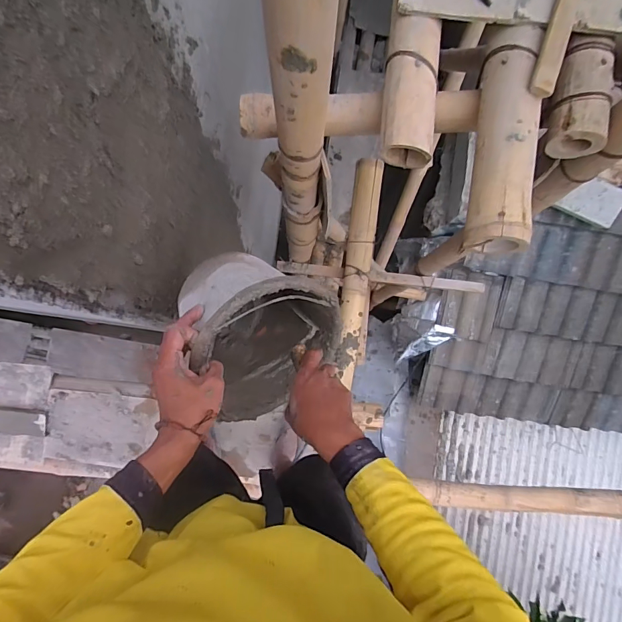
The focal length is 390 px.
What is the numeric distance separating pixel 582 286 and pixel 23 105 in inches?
100.10

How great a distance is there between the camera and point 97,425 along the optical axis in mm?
1282

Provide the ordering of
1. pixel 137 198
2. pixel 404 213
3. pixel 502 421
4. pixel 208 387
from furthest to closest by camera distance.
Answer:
pixel 502 421
pixel 404 213
pixel 137 198
pixel 208 387

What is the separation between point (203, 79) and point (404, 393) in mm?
2220

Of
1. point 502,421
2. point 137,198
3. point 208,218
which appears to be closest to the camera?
point 137,198

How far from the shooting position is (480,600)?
317 mm

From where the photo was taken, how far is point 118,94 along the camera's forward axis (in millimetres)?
408

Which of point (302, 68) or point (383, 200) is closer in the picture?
point (302, 68)

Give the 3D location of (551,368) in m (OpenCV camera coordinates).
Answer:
(1.386, 0.330, 2.271)

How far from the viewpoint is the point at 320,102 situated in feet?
1.429

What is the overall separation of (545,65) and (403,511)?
1.855 feet

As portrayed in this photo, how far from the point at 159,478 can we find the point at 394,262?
2474 mm

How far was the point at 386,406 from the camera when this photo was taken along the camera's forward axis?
2.625m

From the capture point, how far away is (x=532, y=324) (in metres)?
2.243

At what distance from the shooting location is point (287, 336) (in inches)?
26.48

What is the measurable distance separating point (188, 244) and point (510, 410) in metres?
2.413

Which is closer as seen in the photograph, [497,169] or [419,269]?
[497,169]

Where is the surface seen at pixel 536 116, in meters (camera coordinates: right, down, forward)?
(0.302, -0.260, 0.528)

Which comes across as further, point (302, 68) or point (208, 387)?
point (208, 387)

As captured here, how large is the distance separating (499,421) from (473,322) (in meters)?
0.786

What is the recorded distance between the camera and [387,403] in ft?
8.594

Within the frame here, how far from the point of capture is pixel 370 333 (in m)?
2.765

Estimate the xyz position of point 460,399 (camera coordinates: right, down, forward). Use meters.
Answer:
(0.923, 0.546, 2.437)
